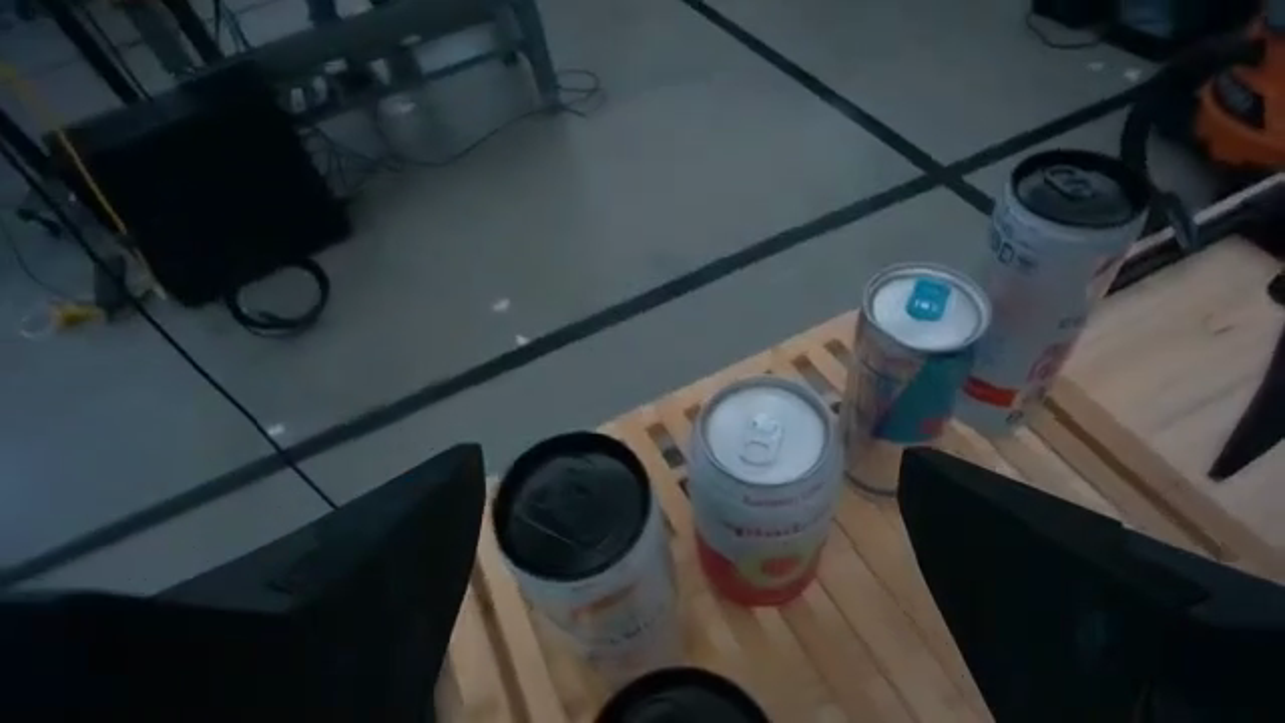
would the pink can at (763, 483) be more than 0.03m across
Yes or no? yes
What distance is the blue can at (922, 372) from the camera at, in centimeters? Estimated at 26.8cm.
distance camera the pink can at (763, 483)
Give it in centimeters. The depth is 24.4cm.
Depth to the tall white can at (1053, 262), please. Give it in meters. Roughly 0.273m from the viewpoint.
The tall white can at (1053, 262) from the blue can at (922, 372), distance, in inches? About 2.9in.
